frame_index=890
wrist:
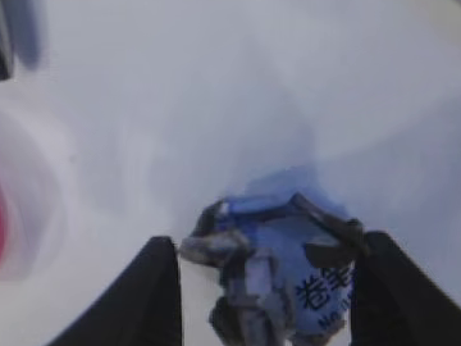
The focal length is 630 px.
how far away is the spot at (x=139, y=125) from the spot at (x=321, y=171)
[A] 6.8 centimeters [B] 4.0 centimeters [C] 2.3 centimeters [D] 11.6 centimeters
B
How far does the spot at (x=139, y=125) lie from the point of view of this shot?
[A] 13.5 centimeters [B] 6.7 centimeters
A
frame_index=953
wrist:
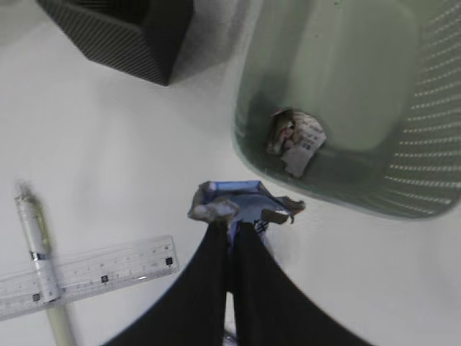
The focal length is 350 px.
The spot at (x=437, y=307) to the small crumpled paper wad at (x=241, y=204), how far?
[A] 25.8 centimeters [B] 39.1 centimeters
A
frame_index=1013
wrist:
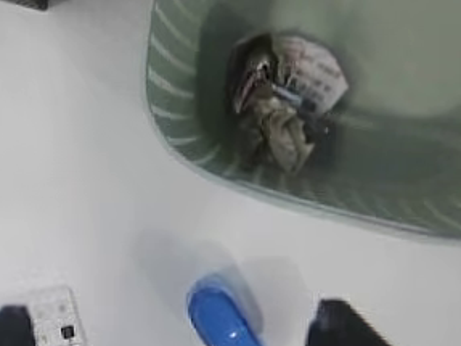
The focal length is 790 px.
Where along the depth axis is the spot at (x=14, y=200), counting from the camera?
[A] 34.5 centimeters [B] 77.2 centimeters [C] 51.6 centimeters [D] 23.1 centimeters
A
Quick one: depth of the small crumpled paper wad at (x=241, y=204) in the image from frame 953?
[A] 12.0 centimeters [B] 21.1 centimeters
A
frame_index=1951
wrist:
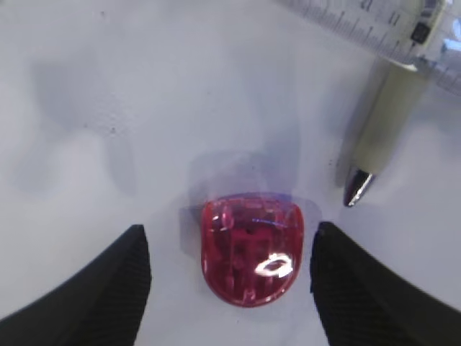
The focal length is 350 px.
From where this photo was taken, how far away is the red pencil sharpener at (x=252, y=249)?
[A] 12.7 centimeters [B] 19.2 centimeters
A
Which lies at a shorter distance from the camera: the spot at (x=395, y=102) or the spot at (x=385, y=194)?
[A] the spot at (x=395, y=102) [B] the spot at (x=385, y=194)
A
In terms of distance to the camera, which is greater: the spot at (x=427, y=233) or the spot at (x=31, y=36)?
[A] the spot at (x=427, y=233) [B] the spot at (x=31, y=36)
A
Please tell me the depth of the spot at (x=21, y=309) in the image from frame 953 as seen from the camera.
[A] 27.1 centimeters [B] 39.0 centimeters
A
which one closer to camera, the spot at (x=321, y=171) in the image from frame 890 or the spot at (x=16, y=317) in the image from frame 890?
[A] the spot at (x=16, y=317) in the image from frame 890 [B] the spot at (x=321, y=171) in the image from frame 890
B
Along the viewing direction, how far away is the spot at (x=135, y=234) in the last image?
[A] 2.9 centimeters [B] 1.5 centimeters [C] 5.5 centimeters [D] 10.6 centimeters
D
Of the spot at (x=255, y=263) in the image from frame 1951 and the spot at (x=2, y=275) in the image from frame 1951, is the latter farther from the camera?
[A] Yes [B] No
A
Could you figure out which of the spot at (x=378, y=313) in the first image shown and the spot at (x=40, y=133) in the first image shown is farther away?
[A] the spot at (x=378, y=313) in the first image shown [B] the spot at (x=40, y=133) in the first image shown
B
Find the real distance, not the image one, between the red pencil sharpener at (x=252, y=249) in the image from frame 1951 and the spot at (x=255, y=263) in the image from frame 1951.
0.5 centimeters
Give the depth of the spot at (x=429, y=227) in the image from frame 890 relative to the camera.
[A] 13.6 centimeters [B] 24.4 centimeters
A
